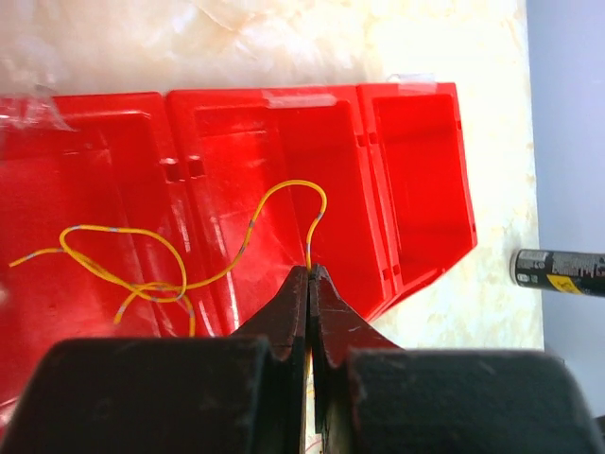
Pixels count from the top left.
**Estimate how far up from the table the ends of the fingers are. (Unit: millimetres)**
about 122 millimetres

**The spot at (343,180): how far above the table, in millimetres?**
about 61 millimetres

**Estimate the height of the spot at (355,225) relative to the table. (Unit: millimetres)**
about 65 millimetres

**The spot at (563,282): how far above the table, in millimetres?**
about 68 millimetres

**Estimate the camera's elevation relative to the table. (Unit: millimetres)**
about 239 millimetres

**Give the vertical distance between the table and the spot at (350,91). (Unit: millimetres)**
about 79 millimetres

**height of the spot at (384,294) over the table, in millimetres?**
about 78 millimetres

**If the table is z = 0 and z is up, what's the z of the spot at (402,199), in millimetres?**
about 19 millimetres

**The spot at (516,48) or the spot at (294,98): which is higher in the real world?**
the spot at (294,98)

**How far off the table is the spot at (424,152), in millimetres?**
about 47 millimetres

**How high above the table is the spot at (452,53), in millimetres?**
about 0 millimetres

